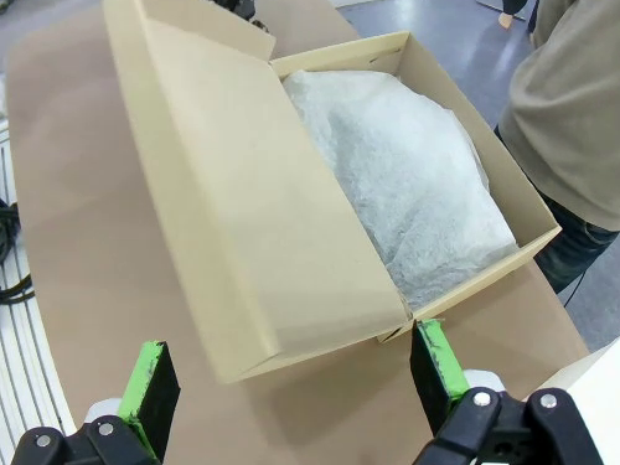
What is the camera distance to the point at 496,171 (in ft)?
1.674

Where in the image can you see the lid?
(226,177)

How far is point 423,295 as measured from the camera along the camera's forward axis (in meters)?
0.451

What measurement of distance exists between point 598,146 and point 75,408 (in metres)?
0.705

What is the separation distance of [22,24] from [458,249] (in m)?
2.613

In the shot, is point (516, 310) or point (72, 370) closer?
point (72, 370)

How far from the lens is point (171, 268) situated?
0.508 m

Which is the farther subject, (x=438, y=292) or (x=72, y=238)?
(x=72, y=238)

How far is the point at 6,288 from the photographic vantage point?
61.4 centimetres

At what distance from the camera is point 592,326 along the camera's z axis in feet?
4.315

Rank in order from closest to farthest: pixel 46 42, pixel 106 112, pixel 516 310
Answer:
pixel 516 310, pixel 106 112, pixel 46 42

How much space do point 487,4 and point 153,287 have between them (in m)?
2.652

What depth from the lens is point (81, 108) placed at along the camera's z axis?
1.994ft

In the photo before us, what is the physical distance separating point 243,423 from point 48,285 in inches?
11.31

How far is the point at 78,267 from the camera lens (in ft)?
1.634

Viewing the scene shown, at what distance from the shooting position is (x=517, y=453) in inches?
3.64

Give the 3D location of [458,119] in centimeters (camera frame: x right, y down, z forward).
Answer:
(18.5, -13.9, 52.5)

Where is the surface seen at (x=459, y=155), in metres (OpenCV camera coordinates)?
(0.170, -0.086, 0.484)
